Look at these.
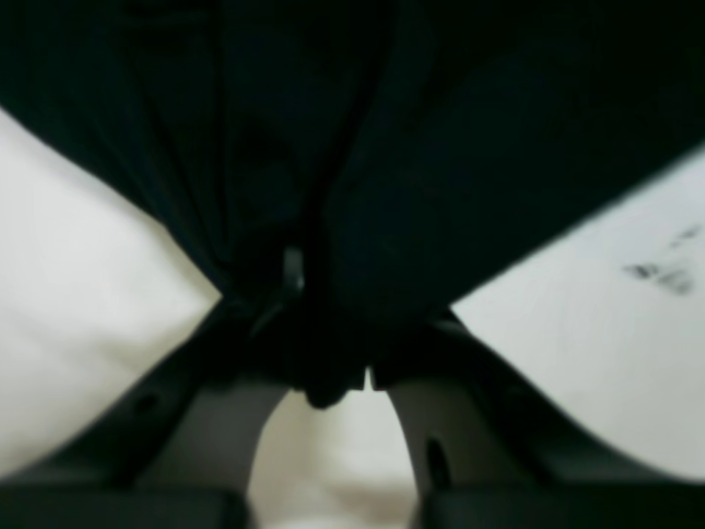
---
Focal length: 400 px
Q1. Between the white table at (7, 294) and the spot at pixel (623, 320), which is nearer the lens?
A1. The spot at pixel (623, 320)

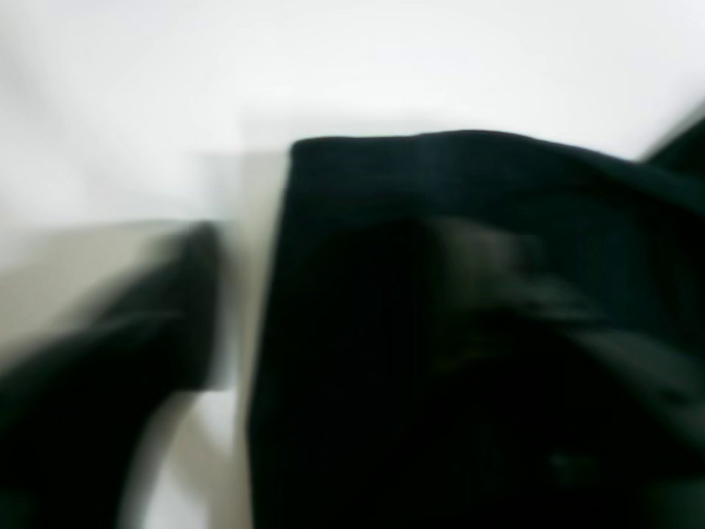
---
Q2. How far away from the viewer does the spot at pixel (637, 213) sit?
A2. 13.3 cm

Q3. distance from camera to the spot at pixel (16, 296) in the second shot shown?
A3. 12.2 cm

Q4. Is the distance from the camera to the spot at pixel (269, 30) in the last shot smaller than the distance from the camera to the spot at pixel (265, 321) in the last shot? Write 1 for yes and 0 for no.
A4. 0

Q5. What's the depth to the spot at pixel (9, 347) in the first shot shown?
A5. 20.9 cm

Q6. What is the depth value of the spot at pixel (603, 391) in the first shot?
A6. 12.2 cm

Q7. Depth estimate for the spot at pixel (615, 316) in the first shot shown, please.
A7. 11.7 cm

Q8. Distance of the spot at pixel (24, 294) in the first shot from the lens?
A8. 19.7 cm

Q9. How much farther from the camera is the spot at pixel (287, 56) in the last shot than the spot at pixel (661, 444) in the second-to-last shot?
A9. 2.1 cm

